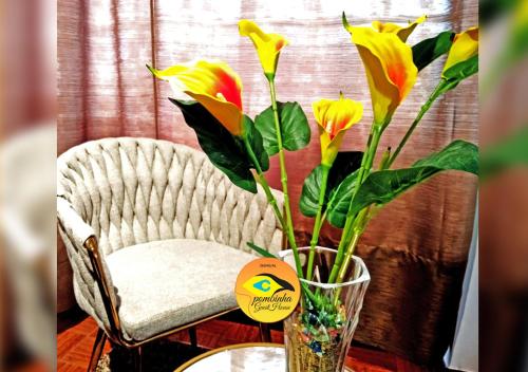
In terms of distance to the camera, between the green stem in vase at pixel <284, 175> and the chair seat cushion at pixel <172, 283> the larger belongs to the chair seat cushion.
